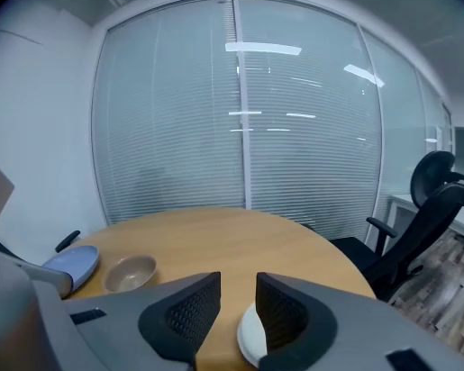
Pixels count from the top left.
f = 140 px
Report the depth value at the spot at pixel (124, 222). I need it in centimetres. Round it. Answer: About 55 cm.
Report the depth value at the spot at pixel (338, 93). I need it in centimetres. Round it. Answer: About 67 cm.
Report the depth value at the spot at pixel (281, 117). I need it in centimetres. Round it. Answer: About 71 cm.
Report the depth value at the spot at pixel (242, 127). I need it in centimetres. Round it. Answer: About 73 cm.
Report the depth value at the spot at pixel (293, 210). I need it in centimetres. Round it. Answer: About 78 cm.
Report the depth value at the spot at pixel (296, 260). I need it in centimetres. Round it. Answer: About 25 cm.
